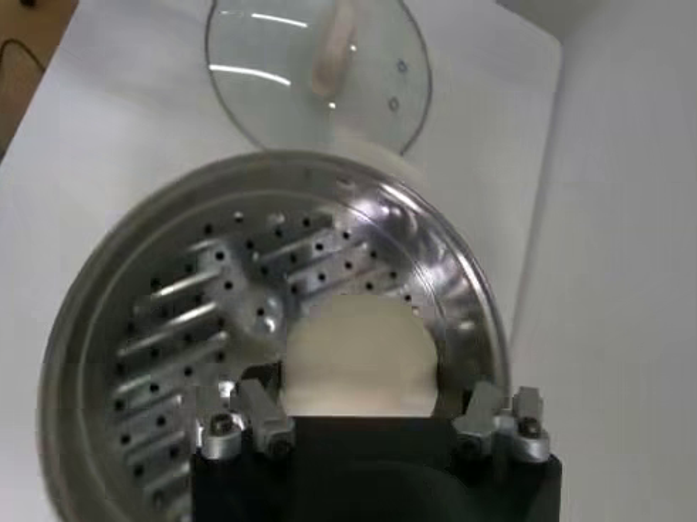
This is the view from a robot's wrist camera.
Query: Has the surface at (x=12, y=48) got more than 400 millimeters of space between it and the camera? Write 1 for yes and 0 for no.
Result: 1
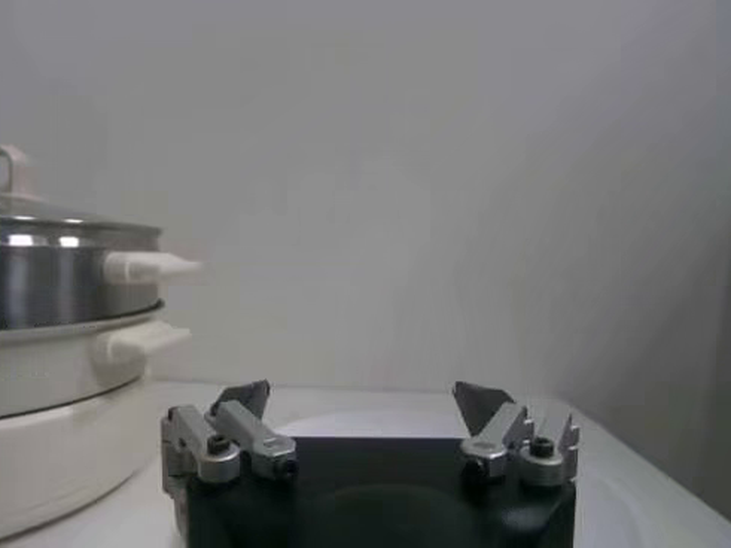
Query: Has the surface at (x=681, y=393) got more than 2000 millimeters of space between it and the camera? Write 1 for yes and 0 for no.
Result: 0
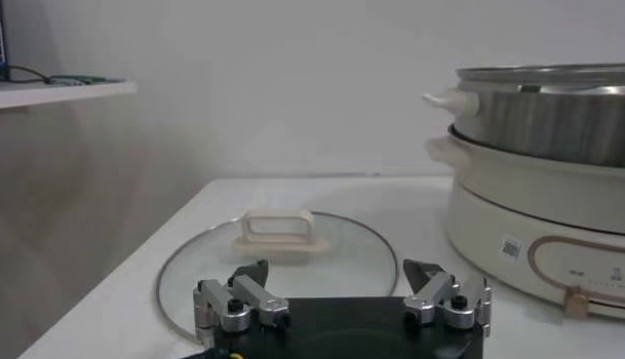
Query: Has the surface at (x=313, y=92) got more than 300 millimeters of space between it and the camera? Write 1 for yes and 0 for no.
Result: 1
